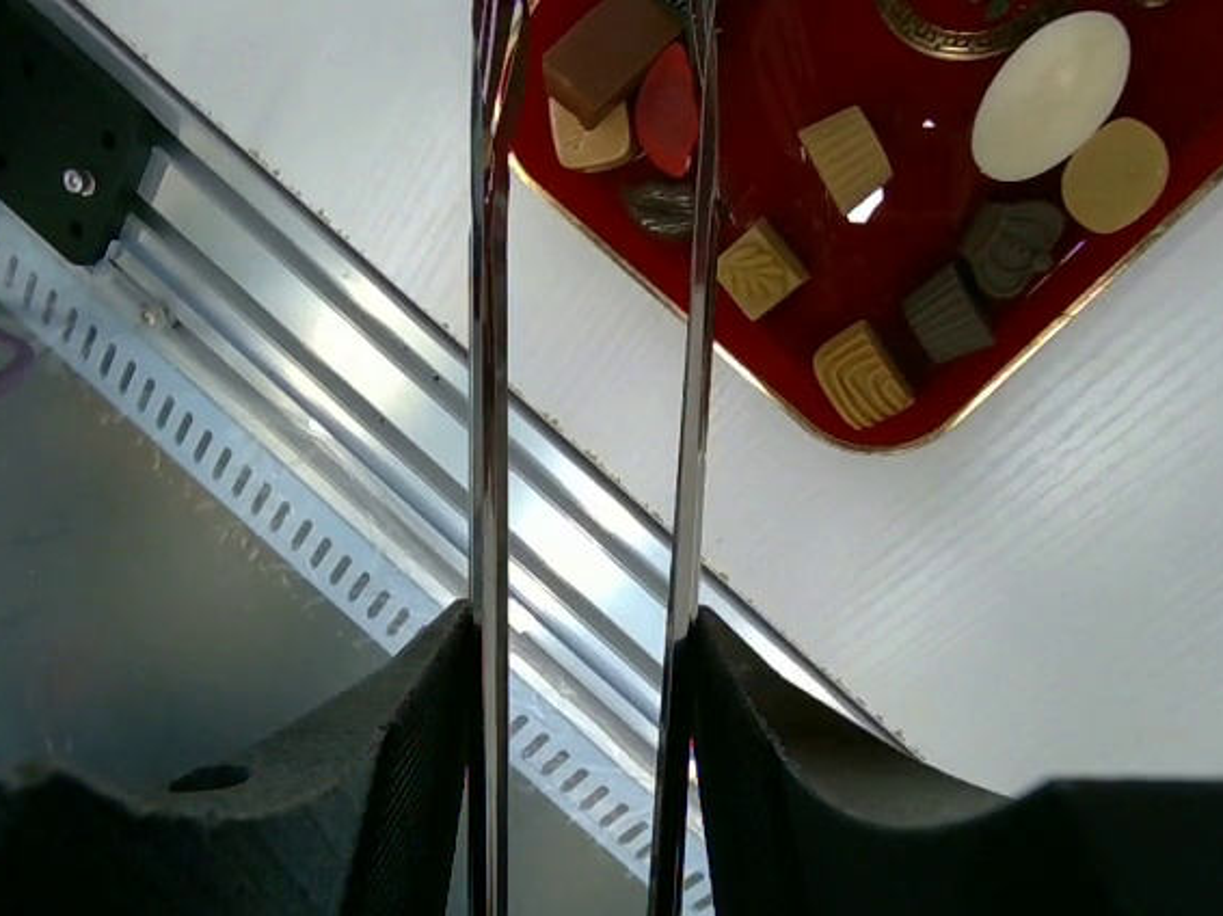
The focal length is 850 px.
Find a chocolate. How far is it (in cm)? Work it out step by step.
Location: (858, 374)
Edge pixels: (834, 338), (884, 419)
Apparent size = √((884 − 834)² + (419 − 338)²) = 95 px
Physical size ≈ 2.7 cm
Depth = focal length × physical size / apparent size = 850 × 2.7 / 95 = 24.2 cm
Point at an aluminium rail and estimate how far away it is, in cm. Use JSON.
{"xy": [338, 413], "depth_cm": 32.8}
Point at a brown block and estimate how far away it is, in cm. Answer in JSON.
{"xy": [606, 52], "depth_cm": 22.6}
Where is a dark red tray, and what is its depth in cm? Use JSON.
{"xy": [1200, 52], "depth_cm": 20.3}
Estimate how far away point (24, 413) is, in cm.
38.2
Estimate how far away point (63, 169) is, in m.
0.318
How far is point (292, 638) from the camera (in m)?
0.377
